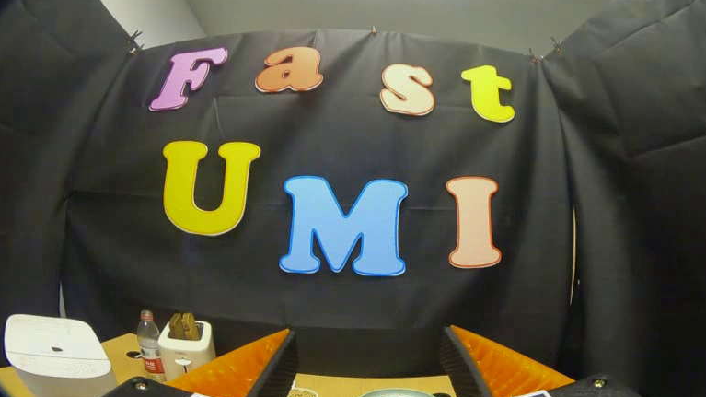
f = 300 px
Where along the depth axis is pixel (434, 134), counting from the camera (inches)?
It's roughly 36.0 inches from the lens.
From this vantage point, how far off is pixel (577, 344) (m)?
Maybe 0.590 metres.
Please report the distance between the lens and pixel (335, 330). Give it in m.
Its depth is about 0.755 metres.
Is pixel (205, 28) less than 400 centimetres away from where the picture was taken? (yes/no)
Yes.
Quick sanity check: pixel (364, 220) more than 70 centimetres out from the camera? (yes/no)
Yes.
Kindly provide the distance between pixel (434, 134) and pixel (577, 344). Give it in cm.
Somewhere around 90.0 centimetres.
